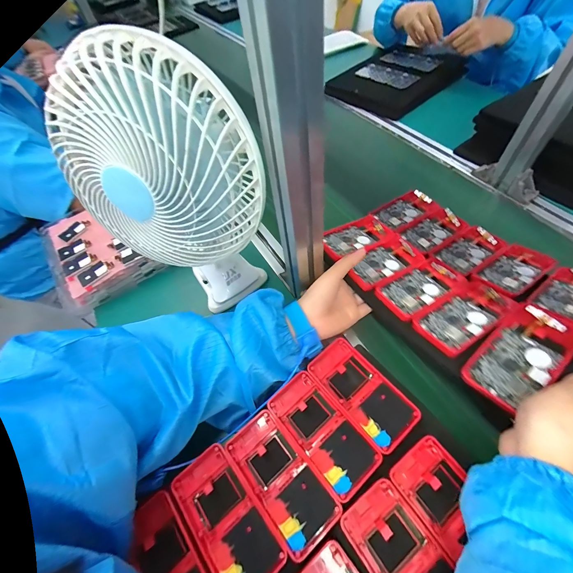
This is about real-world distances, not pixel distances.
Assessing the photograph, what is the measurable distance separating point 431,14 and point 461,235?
2.299ft

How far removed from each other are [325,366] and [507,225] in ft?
1.632

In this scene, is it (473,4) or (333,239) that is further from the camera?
(473,4)

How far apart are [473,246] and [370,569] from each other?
0.437 metres

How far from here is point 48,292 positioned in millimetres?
776

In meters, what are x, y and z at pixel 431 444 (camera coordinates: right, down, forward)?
(0.147, 0.160, 0.286)

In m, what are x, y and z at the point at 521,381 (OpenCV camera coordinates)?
(0.237, 0.096, 0.286)

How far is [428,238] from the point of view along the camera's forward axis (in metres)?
0.465

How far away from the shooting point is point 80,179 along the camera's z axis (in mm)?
256

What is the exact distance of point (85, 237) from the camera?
523mm

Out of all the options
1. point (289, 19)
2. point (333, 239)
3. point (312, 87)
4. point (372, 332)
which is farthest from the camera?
point (333, 239)

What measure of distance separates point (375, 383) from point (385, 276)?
152mm

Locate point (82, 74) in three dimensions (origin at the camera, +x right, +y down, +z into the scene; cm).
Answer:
(-13.8, -14.3, 19.0)

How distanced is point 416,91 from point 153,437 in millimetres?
993

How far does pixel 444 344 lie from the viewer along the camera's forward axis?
12.81 inches

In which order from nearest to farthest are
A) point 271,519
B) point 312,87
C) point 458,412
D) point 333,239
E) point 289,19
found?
point 289,19, point 312,87, point 271,519, point 458,412, point 333,239

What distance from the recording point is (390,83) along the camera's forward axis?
2.596 feet

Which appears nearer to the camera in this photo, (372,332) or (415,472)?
(415,472)

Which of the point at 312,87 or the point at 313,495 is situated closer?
the point at 312,87

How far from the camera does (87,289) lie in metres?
0.460

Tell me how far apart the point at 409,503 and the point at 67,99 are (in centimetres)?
45.1

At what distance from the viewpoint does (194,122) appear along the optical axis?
20.7 cm

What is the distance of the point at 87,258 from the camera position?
1.602 ft
